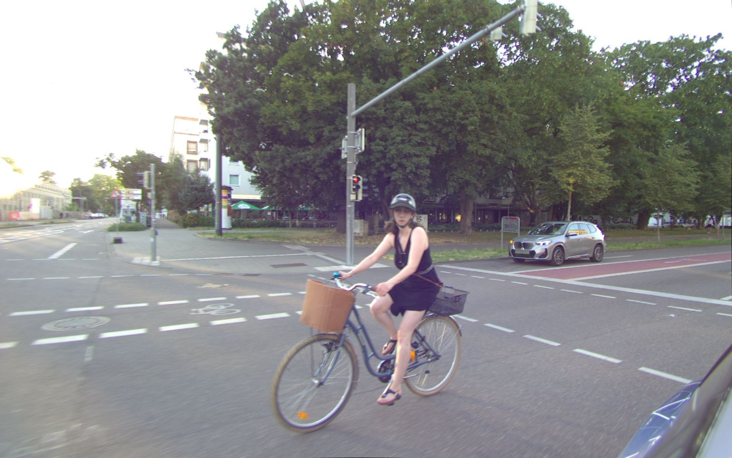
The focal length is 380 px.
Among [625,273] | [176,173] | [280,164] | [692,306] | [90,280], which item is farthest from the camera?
[176,173]

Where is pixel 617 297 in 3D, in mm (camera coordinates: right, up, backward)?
(5167, -1410, -7620)

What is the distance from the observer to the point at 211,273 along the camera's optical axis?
11481 millimetres

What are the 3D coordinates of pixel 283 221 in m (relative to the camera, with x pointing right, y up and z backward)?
(-9.09, 0.37, -44.51)

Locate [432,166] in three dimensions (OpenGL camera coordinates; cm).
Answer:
(408, 317, -2168)

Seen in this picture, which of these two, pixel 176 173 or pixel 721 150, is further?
pixel 176 173

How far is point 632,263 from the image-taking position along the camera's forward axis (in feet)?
44.3

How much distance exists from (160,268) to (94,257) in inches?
181

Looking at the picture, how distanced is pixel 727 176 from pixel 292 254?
117ft

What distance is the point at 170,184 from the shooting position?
51914 millimetres

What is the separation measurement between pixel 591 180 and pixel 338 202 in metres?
13.6

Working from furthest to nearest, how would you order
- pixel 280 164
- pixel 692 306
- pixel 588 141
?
pixel 588 141
pixel 280 164
pixel 692 306

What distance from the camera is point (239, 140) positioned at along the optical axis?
66.5 ft

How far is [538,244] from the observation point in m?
13.7

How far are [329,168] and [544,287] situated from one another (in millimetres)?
12059

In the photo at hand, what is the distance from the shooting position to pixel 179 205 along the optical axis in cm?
4720

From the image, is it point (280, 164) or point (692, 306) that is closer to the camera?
point (692, 306)

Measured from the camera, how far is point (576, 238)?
1418cm

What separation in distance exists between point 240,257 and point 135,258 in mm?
3877

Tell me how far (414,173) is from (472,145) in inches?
124

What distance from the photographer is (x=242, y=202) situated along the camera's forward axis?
145 feet

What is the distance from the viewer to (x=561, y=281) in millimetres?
9781

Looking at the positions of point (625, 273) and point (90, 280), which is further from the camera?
point (625, 273)
